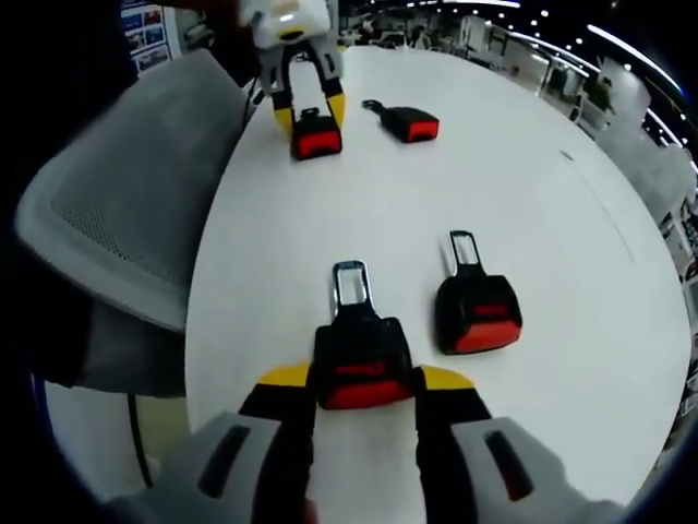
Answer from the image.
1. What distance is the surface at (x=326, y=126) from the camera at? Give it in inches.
8 in
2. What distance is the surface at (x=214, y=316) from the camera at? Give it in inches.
6 in
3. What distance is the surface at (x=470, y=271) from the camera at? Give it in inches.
5 in
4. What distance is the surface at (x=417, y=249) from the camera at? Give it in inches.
7 in
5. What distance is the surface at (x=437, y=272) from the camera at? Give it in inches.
6 in
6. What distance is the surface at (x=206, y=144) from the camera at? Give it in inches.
9 in
